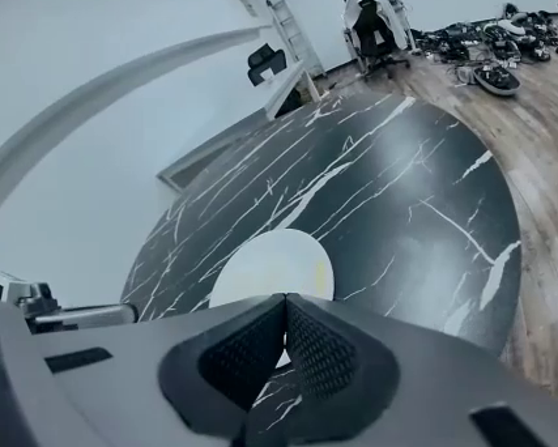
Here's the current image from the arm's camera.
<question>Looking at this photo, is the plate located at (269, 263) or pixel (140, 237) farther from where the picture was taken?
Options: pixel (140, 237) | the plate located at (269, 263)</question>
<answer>pixel (140, 237)</answer>
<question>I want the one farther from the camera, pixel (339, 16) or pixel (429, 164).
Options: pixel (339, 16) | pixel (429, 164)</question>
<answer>pixel (339, 16)</answer>
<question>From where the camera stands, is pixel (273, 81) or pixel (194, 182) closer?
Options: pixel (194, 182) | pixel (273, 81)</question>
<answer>pixel (194, 182)</answer>
